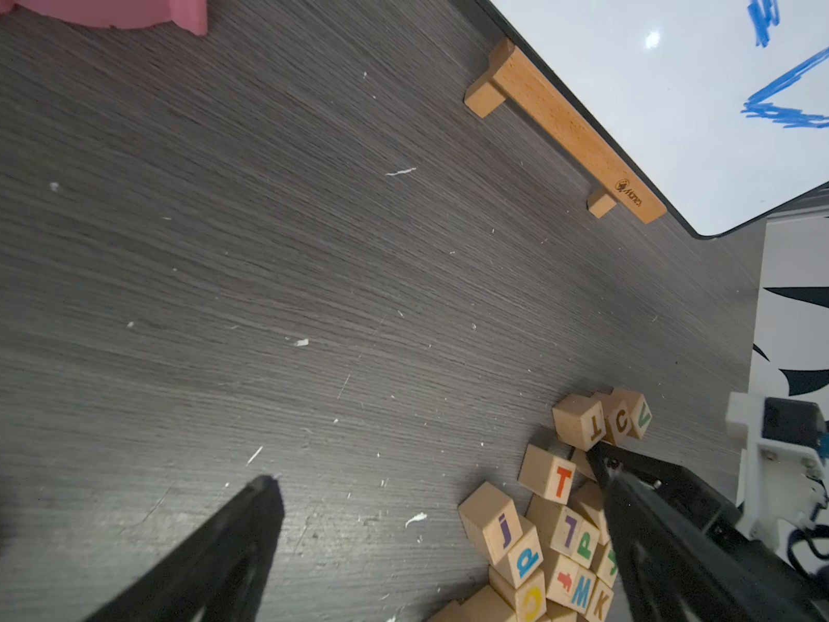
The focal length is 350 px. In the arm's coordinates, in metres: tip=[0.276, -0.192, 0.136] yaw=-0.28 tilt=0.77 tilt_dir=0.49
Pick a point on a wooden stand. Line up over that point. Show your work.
Wooden stand: at (512, 79)
Spot straight below the gripper: (311, 405)
Error right in the image: about 0.102 m
Error up in the image: about 0.181 m
Image right, in the arm's axes = (cos(yaw), sin(yaw)) = (cos(-0.28), sin(-0.28)) = (0.961, -0.276)
Image up, in the arm's axes = (-sin(yaw), cos(yaw)) = (0.276, 0.961)
Move = error right * image right + error up * image up = 0.102 * (0.961, -0.276) + 0.181 * (0.276, 0.961) = (0.148, 0.146) m
Target = tip + move = (0.276, -0.192) + (0.148, 0.146) = (0.424, -0.046) m
Distance to move = sqrt(0.148^2 + 0.146^2) = 0.208 m
Lined up already (within 0.02 m)? 0.208 >= 0.02, so no
